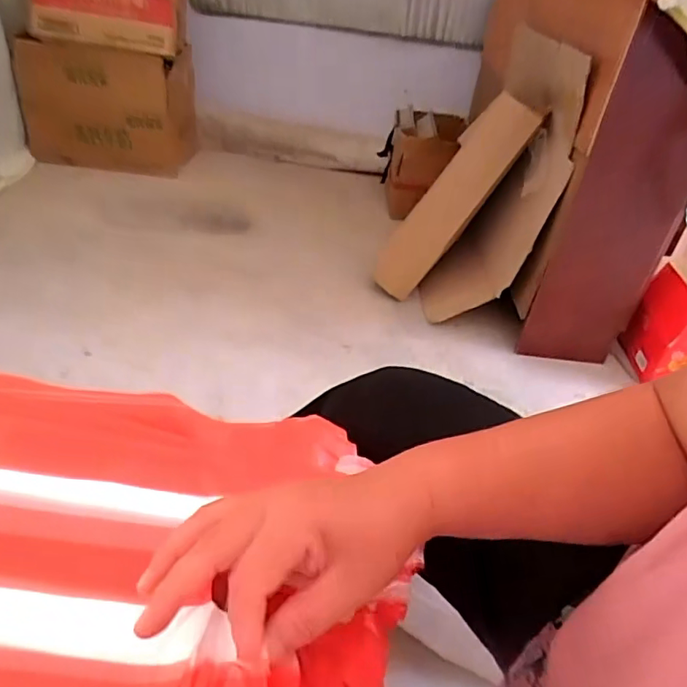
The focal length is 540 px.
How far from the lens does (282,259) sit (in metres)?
1.86

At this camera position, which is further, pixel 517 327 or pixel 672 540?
pixel 517 327

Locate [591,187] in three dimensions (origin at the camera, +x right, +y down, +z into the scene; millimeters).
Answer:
(554, -348, 1215)

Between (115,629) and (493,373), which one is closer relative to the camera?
(115,629)

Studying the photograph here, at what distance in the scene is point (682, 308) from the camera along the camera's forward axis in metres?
1.32

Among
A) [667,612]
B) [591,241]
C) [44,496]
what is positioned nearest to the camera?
[667,612]

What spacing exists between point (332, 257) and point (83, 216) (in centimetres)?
79.8

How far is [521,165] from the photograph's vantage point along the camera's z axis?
1.35m

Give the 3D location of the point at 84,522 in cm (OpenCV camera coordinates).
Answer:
(-16.7, 11.6, 35.1)

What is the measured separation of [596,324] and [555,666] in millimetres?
1180

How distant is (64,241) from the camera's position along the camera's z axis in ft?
5.01

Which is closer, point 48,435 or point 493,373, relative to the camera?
point 48,435

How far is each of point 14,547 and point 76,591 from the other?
5.2 cm

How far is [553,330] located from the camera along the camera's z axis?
1411 mm

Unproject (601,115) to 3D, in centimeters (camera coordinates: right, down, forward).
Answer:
(51.9, -45.9, 109.6)

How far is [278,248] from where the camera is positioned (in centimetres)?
189.3

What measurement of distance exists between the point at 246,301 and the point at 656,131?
1141 millimetres

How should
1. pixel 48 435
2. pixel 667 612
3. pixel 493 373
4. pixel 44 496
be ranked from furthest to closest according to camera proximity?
pixel 493 373 → pixel 48 435 → pixel 44 496 → pixel 667 612

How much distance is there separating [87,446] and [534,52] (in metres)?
1.41

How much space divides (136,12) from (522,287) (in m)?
1.47

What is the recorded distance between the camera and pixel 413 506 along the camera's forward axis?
0.32 meters

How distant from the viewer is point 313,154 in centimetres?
233.9

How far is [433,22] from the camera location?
7.551 feet
